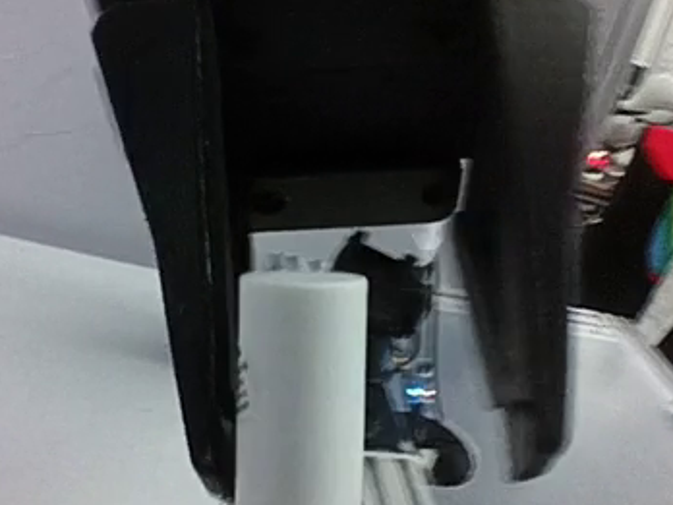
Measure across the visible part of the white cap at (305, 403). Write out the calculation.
True size ≈ 1.6 cm
Endpoints: (239, 402), (365, 405)
Apparent size = √((365 − 239)² + (405 − 402)²) = 126 px
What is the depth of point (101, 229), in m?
0.712
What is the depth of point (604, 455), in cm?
61.2
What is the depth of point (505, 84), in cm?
9.7
